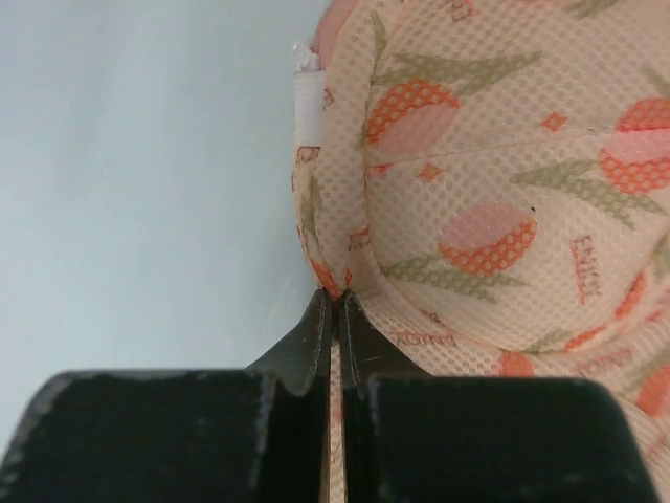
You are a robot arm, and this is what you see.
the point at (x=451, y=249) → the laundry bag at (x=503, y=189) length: 1.1 inches
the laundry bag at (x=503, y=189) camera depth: 5.5 inches
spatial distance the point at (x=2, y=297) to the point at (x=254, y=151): 5.4 inches
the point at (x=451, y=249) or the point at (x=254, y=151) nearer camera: the point at (x=451, y=249)
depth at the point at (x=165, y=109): 6.8 inches
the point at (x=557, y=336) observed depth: 5.9 inches
